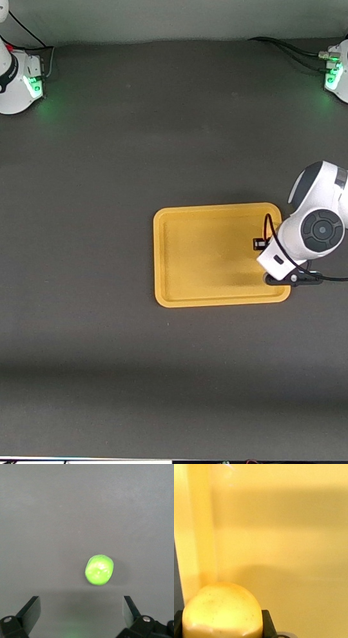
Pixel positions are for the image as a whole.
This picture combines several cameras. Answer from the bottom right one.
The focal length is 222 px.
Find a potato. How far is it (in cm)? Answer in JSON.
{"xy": [222, 622], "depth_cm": 11.8}
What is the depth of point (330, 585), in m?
0.196
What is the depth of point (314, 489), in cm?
16.6
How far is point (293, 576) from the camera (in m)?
0.191
